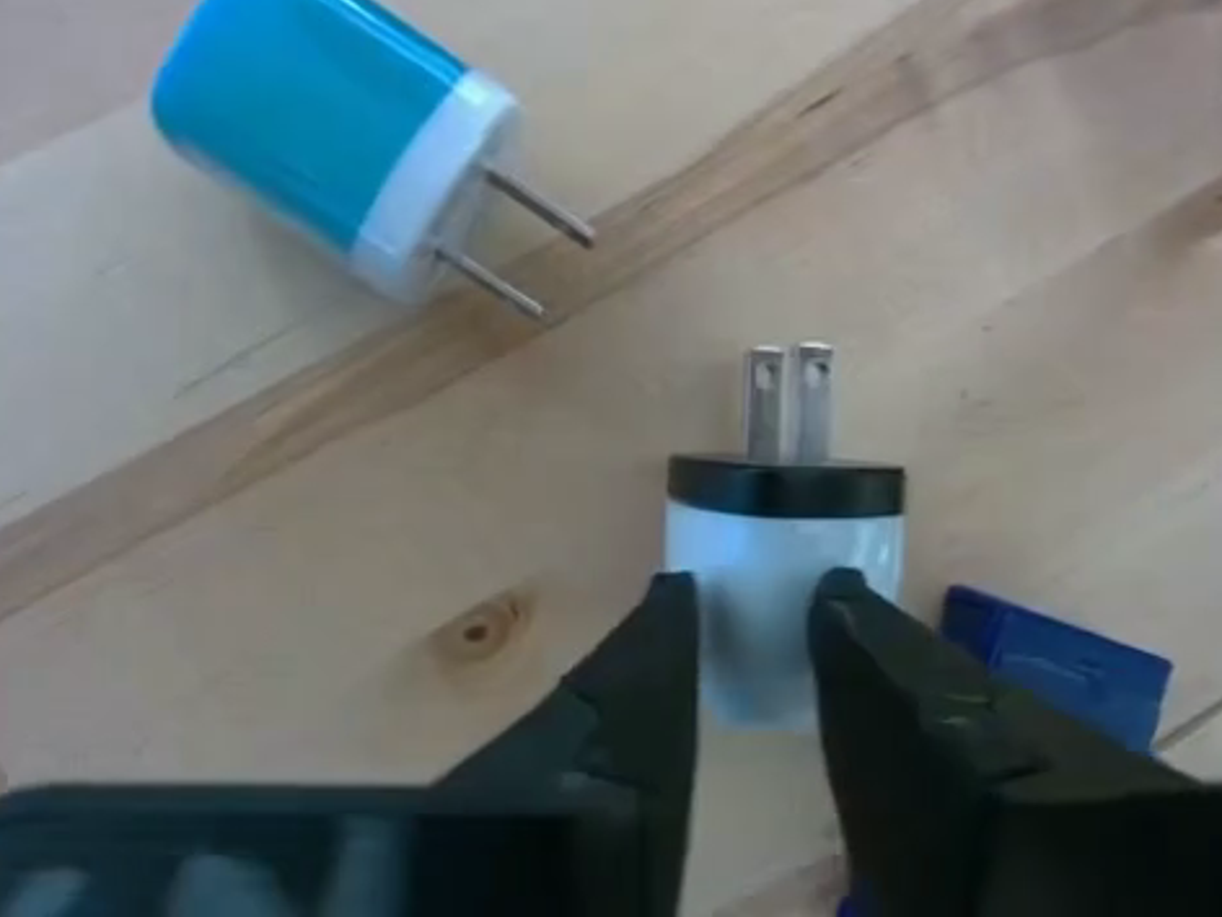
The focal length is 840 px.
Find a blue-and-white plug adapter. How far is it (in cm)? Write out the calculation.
Pixel: (340, 125)
Edges: (315, 239), (446, 50)
Apparent size = √((446 − 315)² + (239 − 50)²) = 230 px
True size ≈ 2.7 cm
Depth = focal length × true size / apparent size = 840 × 2.7 / 230 = 9.9 cm
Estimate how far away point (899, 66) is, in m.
0.135
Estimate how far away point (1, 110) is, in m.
0.114
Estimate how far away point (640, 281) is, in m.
0.130
